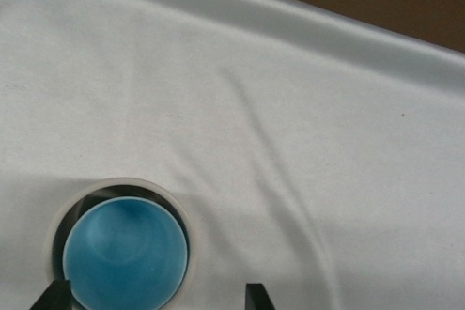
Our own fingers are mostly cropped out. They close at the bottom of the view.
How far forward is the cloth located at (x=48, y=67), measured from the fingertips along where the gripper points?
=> 14.2 centimeters
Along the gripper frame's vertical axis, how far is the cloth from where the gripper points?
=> up 13.2 centimeters
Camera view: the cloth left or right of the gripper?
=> left
